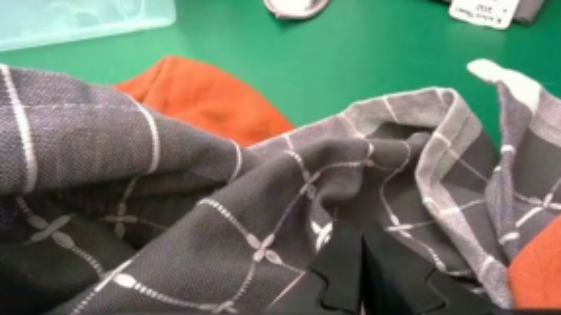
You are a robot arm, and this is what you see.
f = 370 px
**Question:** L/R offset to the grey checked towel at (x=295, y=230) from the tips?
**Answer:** left 2.0 centimetres

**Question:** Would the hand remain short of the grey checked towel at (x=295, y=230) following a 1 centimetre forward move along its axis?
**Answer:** yes

